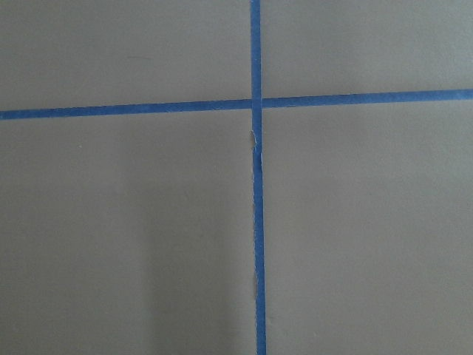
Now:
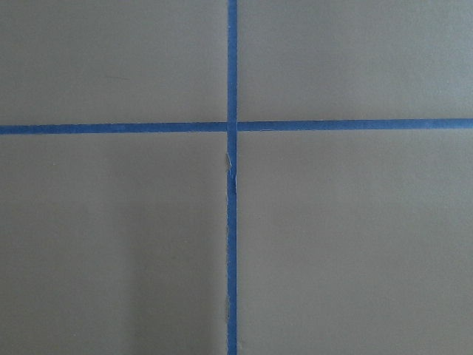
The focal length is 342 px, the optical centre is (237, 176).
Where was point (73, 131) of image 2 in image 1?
[98, 112]
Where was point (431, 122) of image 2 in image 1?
[463, 93]
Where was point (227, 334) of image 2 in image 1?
[256, 310]
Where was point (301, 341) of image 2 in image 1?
[330, 316]
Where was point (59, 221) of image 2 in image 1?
[88, 202]
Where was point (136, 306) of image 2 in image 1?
[165, 284]
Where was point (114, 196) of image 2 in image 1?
[140, 176]
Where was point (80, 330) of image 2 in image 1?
[112, 308]
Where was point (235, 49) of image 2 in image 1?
[258, 24]
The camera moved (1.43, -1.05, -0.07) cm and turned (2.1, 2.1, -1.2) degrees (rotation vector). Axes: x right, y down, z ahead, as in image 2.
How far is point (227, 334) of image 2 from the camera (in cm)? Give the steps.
Same point in image 1: (256, 310)
Lens distortion: small
Without the rotation = (256, 310) rotated by (-2.1, -2.1, 1.2) degrees = (241, 325)
Shift in x = 241 - 227 = 14 px
Pixels from centre = 241 - 237 = 4 px
Depth = (focal length * move right - pixels from centre * move ahead) / shift = (342 * 1.43 - 4 * (-0.07)) / 14 = (489.06 - (-0.28)) / 14 = 489.34 / 14 = 35.0 cm
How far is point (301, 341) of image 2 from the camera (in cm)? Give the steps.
Same point in image 1: (330, 316)
Lens distortion: small
Without the rotation = (330, 316) rotated by (-2.1, -2.1, 1.2) degrees = (315, 331)
Shift in x = 315 - 301 = 14 px
Pixels from centre = 315 - 237 = 78 px
Depth = (focal length * move right - pixels from centre * move ahead) / shift = (342 * 1.43 - 78 * (-0.07)) / 14 = (489.06 - (-5.46)) / 14 = 494.52 / 14 = 35.3 cm
